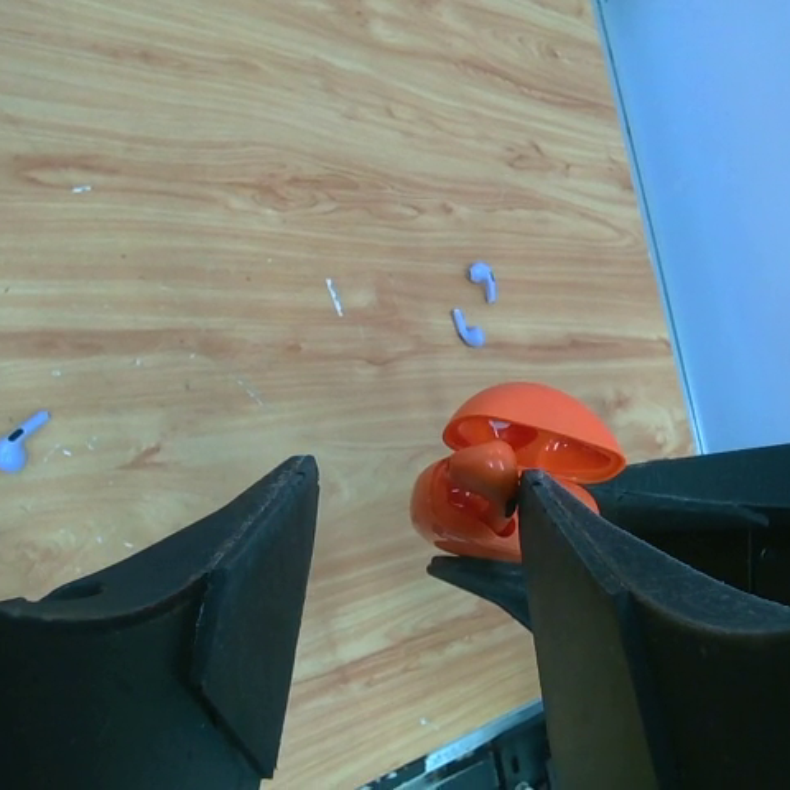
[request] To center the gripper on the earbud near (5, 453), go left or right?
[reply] left
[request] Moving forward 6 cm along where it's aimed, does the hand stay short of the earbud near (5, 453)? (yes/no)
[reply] yes
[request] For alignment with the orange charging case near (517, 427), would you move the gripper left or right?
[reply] right
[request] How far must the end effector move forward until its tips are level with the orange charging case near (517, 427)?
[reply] ~1.4 cm
